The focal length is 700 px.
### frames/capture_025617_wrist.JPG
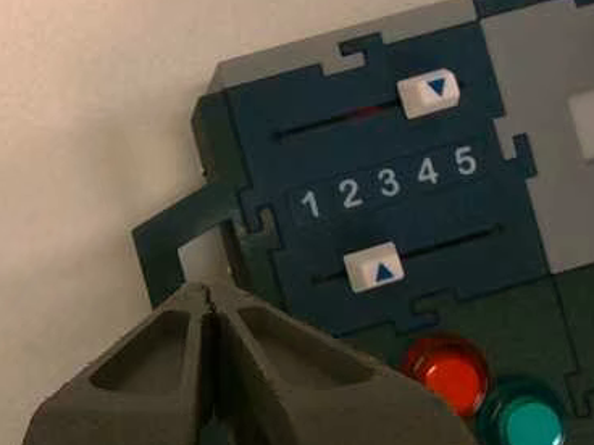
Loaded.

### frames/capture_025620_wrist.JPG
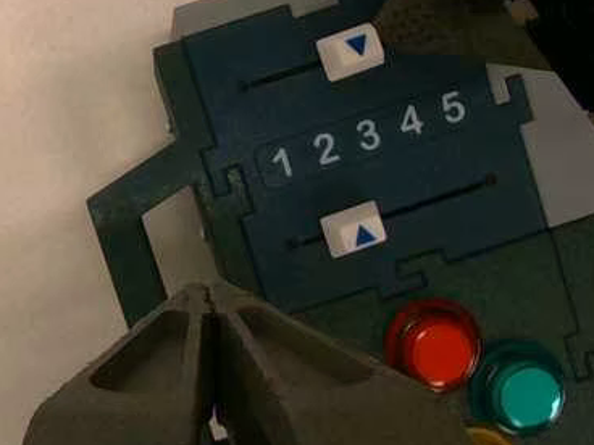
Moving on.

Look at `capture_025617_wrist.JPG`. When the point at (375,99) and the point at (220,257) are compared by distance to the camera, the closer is the point at (375,99).
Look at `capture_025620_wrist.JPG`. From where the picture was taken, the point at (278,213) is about 23.7 centimeters away.
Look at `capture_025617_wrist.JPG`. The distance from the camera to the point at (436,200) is 27.2 centimeters.
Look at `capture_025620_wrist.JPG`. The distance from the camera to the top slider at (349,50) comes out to 23.5 centimeters.
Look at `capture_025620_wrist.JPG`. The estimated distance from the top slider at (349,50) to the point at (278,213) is 5.8 centimeters.
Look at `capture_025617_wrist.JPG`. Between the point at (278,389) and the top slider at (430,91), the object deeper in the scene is the top slider at (430,91).
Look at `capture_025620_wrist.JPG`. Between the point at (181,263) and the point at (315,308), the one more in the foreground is the point at (315,308).
